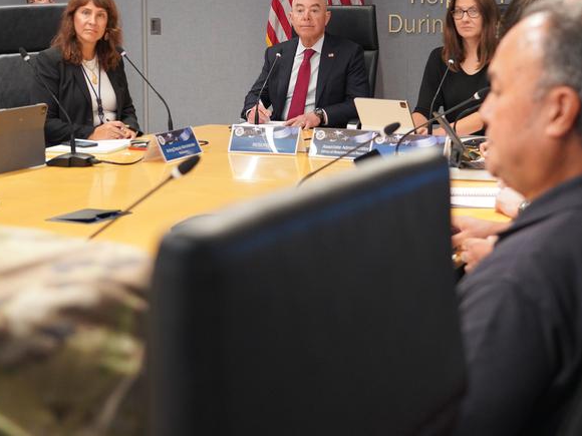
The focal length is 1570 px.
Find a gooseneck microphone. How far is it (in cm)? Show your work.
Position in the image: (73, 153)
Endpoints: (22, 47), (78, 166)
Size in pixels = √((78 - 22)² + (166 - 47)²) = 132 px
Real size ≈ 41.3 cm
Depth = focal length · real size / size in pixels = 1570 · 41.3 / 132 = 491.2 cm
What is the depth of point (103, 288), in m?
2.44
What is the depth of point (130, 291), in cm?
244.8
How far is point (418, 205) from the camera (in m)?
2.55
